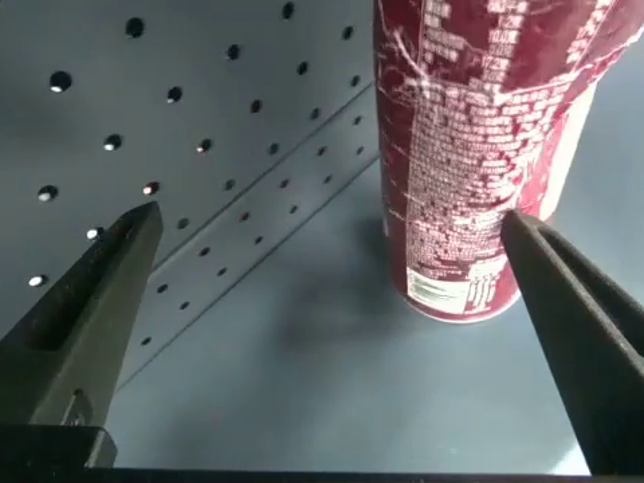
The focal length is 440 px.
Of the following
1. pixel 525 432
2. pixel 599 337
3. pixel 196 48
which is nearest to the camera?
pixel 599 337

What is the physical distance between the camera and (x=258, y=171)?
18.8cm

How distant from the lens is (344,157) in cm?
23.1

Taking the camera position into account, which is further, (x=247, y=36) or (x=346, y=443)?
(x=346, y=443)

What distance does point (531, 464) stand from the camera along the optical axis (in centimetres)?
17.8

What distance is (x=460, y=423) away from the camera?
18.9 cm

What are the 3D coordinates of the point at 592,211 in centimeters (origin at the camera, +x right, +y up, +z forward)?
(13.9, 1.6, 23.2)

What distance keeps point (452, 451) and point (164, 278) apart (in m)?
0.14

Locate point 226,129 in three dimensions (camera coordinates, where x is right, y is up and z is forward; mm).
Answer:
(-36, 41, 161)

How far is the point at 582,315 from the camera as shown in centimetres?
9.3

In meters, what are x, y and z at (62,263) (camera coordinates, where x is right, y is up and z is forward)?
(-0.090, -0.008, 0.145)

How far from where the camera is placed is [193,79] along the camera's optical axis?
0.14 metres

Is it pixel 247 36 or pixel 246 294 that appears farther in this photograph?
pixel 246 294

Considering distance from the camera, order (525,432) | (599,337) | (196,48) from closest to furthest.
(599,337) < (196,48) < (525,432)

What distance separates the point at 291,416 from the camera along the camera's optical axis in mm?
197

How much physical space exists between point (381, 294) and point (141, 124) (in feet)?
0.45

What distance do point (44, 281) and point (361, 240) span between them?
0.487 ft

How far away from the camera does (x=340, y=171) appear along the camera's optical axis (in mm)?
236

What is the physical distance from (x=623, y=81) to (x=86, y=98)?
0.29 m

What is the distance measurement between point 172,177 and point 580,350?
13.3 centimetres

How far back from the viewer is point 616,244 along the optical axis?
8.76 inches

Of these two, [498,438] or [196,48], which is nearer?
[196,48]

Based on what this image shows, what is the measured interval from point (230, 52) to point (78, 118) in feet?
0.18
